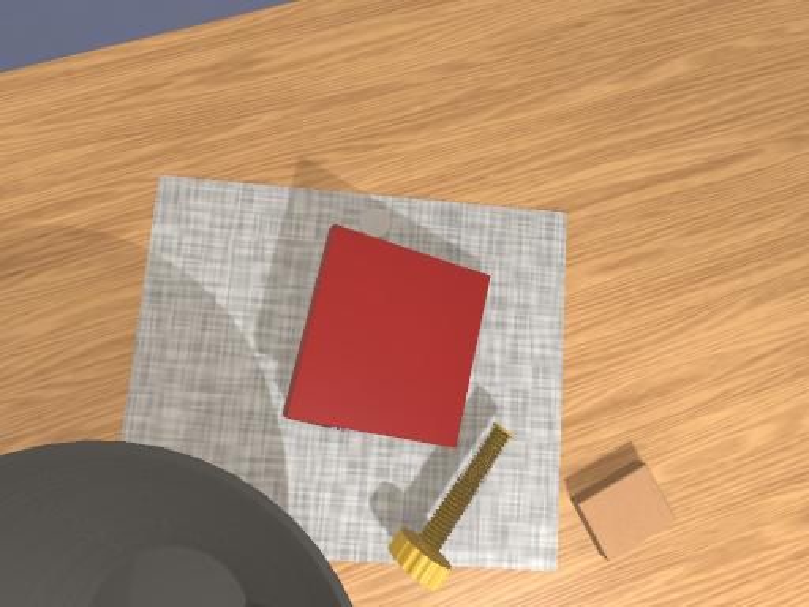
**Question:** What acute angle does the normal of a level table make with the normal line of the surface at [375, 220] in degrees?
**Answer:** ~0°

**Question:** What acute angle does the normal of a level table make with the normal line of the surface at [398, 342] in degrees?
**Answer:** ~19°

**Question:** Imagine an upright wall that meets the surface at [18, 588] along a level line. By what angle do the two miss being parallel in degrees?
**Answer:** ~42°

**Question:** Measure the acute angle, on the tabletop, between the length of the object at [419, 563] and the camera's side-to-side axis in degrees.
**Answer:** ~54°

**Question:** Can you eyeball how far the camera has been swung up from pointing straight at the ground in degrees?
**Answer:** ~9°

